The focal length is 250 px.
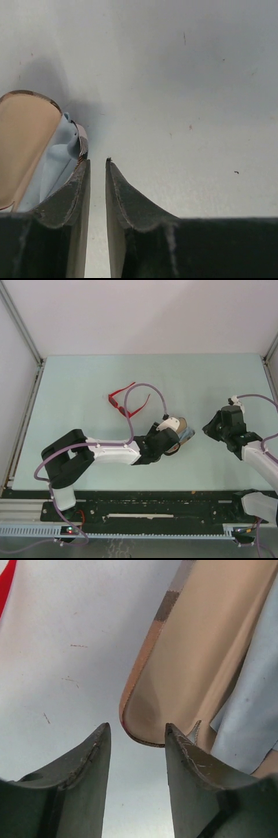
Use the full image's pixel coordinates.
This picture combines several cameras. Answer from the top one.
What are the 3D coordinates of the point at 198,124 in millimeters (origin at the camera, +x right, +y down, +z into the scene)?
(44, -11, 200)

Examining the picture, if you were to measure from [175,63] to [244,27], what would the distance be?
5.0cm

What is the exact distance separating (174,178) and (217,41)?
10.8 centimetres

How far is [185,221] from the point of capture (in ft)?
0.114

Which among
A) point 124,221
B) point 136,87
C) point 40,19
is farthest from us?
point 40,19

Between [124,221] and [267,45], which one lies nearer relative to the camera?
[124,221]

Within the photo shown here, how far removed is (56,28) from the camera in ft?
0.747

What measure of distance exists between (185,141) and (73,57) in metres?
0.126

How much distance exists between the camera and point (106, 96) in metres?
0.221

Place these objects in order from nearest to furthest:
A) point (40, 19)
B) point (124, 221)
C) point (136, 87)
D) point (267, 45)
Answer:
point (124, 221)
point (267, 45)
point (136, 87)
point (40, 19)

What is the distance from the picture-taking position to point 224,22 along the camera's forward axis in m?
0.184

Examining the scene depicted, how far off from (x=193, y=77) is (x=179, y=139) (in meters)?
0.049

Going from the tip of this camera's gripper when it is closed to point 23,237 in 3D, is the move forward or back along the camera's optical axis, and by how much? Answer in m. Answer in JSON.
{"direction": "back", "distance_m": 0.118}

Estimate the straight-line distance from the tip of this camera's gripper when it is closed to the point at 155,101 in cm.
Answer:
8.6

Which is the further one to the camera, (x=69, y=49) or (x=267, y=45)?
(x=69, y=49)

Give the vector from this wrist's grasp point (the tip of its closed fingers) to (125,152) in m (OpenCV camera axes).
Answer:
(0.012, -0.005, 0.076)

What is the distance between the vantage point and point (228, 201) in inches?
7.94

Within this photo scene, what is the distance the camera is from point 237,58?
0.185 meters

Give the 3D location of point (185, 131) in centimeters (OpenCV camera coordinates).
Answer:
(3.5, -0.6, 20.4)

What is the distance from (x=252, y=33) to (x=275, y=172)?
3.81 inches

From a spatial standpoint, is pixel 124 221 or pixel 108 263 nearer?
pixel 124 221

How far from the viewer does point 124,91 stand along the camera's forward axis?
215mm

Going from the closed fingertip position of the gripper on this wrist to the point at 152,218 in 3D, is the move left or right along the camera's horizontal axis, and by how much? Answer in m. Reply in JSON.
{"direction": "right", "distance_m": 0.029}

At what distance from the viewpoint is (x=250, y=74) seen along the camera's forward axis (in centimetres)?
18.4

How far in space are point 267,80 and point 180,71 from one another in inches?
2.27

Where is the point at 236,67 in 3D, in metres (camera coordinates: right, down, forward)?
(0.067, -0.050, 0.186)

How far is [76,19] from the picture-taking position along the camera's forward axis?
220mm
